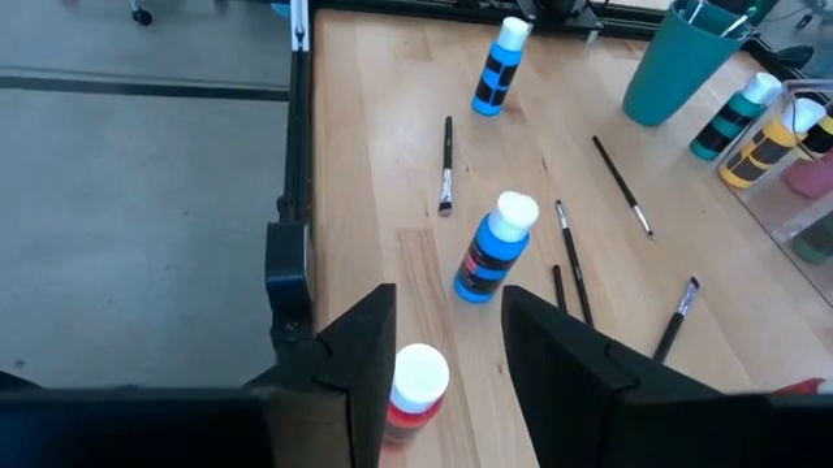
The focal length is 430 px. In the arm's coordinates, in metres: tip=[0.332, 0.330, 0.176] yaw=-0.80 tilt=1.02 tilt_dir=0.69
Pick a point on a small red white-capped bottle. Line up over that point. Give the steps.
Small red white-capped bottle: pixel (421, 369)
Spot straight below the gripper: (410, 407)
Gap right in the image ≈ 0.004 m
Gap up in the image ≈ 0.014 m
Image right, in the arm's axes = (cos(yaw), sin(yaw)) = (cos(-0.80), sin(-0.80)) = (0.697, -0.717)
Image up, in the arm's axes = (-sin(yaw), cos(yaw)) = (0.717, 0.697)
Move = gap right × image right + gap up × image up = 0.004 × (0.697, -0.717) + 0.014 × (0.717, 0.697) = (0.013, 0.007) m
Target = tip + move = (0.332, 0.330) + (0.013, 0.007) = (0.345, 0.337) m
Length of the move = √(0.013² + 0.007²) = 0.015 m
Lined up before moving (within 0.02 m)? 0.015 < 0.02, so yes
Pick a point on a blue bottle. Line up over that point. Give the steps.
Blue bottle: pixel (501, 235)
Spot straight below the gripper: (410, 407)
Gap right in the image ≈ 0.059 m
Gap up in the image ≈ 0.110 m
Image right, in the arm's axes = (cos(yaw), sin(yaw)) = (cos(-0.80), sin(-0.80)) = (0.697, -0.717)
Image up, in the arm's axes = (-sin(yaw), cos(yaw)) = (0.717, 0.697)
Move = gap right × image right + gap up × image up = 0.059 × (0.697, -0.717) + 0.110 × (0.717, 0.697) = (0.120, 0.034) m
Target = tip + move = (0.332, 0.330) + (0.120, 0.034) = (0.452, 0.364) m
Length of the move = √(0.120² + 0.034²) = 0.125 m
Lined up before moving (within 0.02 m)? 0.125 ≥ 0.02, so no
